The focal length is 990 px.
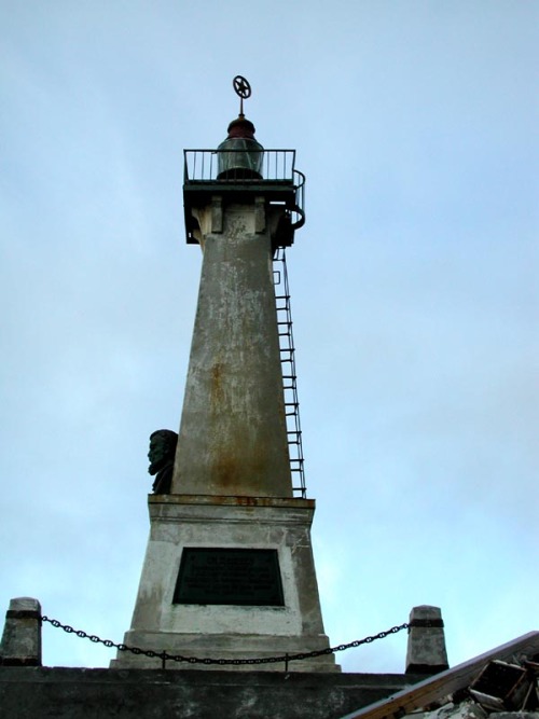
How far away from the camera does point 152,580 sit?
1290 cm

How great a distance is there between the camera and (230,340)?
1558 cm

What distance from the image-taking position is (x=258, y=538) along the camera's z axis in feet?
44.0

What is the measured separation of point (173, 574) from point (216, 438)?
2358mm

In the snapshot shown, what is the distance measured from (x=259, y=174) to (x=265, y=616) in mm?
8639

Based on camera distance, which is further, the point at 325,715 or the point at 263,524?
the point at 263,524

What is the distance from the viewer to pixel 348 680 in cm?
1071

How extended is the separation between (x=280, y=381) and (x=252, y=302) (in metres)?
1.48

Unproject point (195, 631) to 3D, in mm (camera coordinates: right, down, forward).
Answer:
(-927, 3412, 12445)

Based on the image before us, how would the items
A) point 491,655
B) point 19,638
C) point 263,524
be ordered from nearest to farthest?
point 491,655 < point 19,638 < point 263,524

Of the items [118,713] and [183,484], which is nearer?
[118,713]

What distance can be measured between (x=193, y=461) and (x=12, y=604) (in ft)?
12.4

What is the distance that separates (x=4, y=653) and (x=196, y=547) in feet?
10.3

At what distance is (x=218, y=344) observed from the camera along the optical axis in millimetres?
15516

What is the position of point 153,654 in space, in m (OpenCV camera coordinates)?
(-1.28, 3.27, 10.98)

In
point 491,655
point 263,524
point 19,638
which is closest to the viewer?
point 491,655

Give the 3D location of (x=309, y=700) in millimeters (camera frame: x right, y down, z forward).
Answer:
(426, 3588, 10438)

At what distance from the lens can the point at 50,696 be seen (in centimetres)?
1032

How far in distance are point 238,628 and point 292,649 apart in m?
0.72

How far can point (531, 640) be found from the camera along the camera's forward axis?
9.48 metres

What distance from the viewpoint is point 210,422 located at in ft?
48.3

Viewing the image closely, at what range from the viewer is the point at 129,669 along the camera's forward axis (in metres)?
10.6

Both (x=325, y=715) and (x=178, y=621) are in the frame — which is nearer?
(x=325, y=715)
